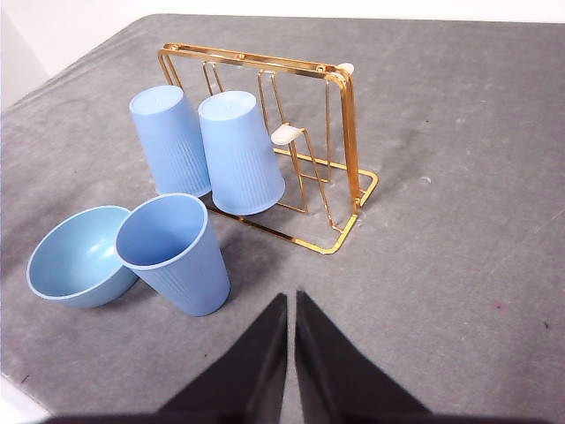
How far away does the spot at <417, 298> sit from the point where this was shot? The depth is 36.5 cm.
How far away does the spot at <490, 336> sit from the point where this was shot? The depth is 33.0 cm.
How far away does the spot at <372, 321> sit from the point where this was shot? The depth is 35.9 cm.
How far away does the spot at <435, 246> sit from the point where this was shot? The depth is 39.7 cm.
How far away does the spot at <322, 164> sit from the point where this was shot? The depth is 51.3 cm.
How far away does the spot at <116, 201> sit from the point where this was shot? The depth is 54.4 cm.
